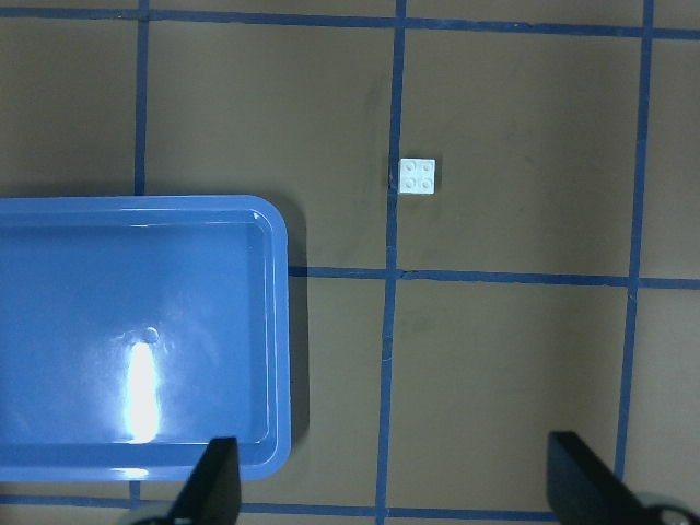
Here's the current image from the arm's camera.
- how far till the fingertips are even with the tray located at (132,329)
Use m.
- Approx. 0.336 m
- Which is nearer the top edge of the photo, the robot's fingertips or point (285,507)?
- The robot's fingertips
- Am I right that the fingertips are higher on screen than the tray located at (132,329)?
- No
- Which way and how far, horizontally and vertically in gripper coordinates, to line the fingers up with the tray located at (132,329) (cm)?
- Left 22.9 cm, down 4.6 cm
